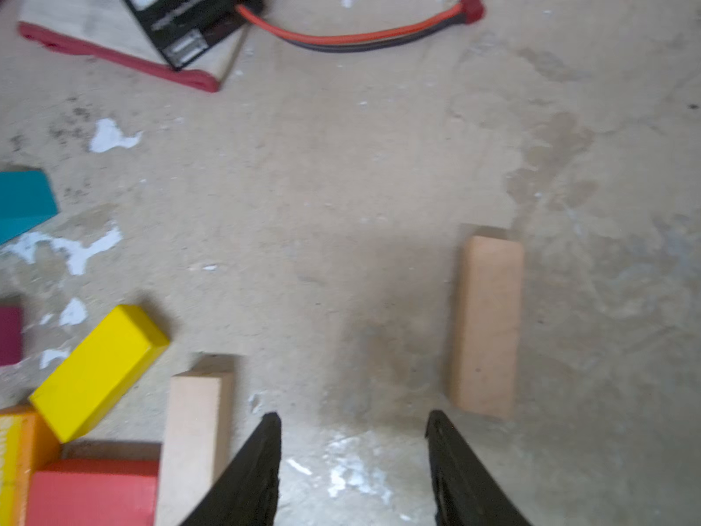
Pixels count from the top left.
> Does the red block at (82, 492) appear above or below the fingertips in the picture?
Below
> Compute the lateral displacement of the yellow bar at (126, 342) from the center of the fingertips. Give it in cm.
Left by 10.8 cm
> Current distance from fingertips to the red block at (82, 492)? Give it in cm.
13.7 cm
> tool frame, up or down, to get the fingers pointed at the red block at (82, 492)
Down
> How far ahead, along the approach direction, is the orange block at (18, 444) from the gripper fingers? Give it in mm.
28 mm
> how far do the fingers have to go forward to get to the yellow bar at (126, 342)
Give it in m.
0.051 m
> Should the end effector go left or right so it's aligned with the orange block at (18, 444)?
Left
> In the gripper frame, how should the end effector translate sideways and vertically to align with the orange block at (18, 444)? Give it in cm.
Left by 15.5 cm and down by 4.7 cm
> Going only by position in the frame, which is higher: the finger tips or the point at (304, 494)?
The finger tips
